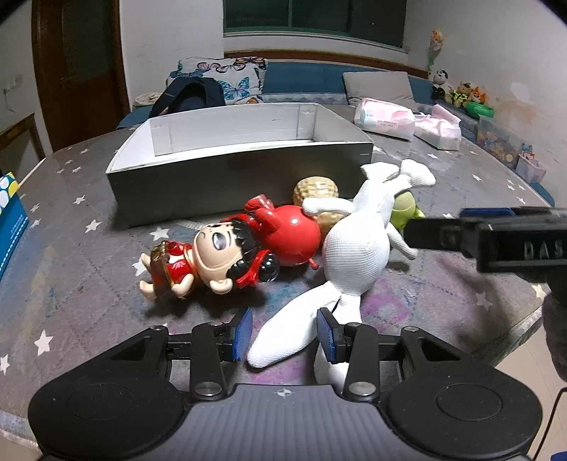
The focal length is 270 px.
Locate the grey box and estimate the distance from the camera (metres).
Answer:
(241,166), 0.233 metres

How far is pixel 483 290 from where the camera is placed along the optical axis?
0.659ft

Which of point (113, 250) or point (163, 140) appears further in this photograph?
point (163, 140)

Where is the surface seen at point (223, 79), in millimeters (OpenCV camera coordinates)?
(-387, -1059, 1353)

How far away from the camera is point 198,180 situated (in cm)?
23.2

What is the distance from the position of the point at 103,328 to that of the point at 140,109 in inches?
56.95

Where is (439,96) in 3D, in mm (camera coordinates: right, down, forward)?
(1388, -1388, 1777)

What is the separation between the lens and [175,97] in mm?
1002

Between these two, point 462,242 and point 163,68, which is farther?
point 163,68

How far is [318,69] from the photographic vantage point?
162.5 cm

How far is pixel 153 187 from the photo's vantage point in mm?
224

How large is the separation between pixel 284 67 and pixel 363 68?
67.9 centimetres

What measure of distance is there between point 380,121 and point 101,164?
1.774 ft

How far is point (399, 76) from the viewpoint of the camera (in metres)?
1.639

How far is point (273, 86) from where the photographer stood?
63.85 inches

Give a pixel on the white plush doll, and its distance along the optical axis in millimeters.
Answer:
[358, 241], 181 millimeters

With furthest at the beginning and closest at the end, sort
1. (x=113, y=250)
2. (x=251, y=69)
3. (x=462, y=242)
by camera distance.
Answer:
(x=251, y=69) > (x=113, y=250) > (x=462, y=242)

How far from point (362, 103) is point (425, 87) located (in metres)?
2.085

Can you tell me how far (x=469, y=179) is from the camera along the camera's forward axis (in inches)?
14.35
